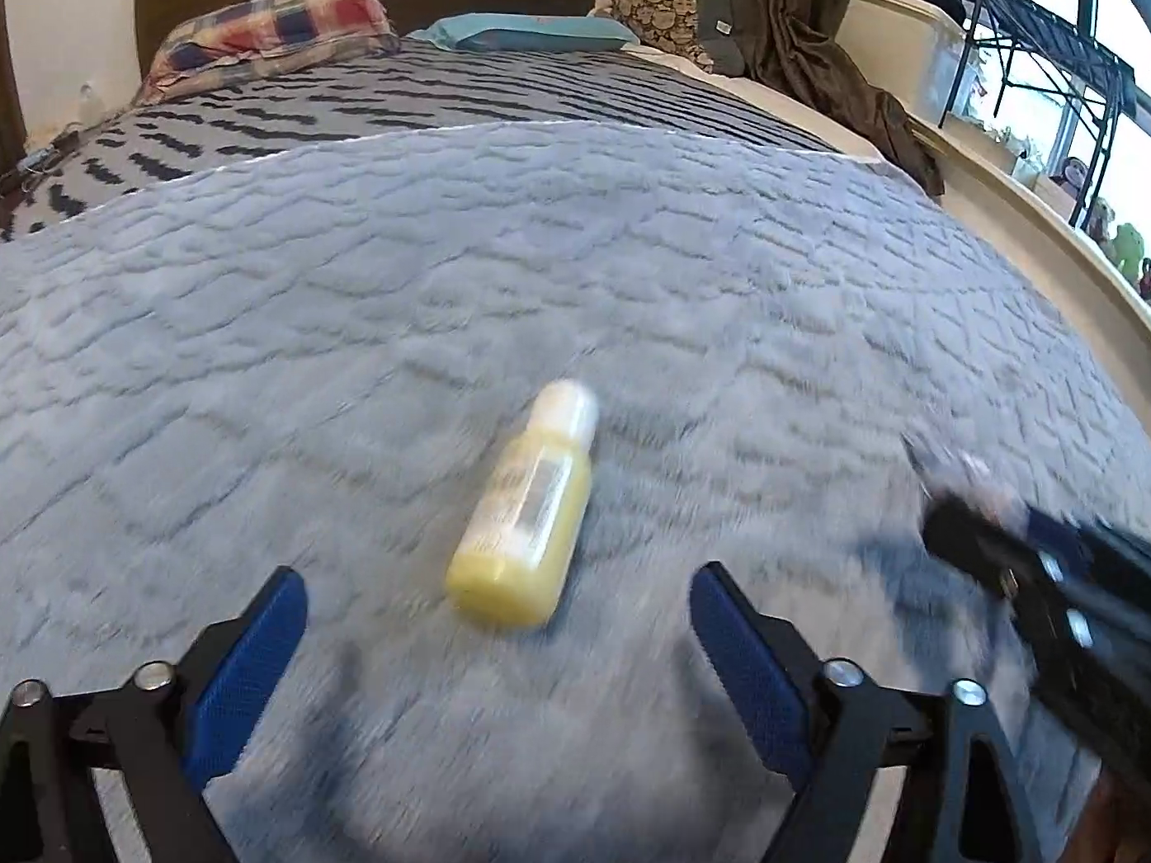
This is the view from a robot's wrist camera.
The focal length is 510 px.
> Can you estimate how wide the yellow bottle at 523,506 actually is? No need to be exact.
3 cm.
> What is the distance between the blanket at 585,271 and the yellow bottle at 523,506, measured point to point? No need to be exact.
17 cm.
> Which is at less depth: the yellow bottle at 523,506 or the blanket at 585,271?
The yellow bottle.
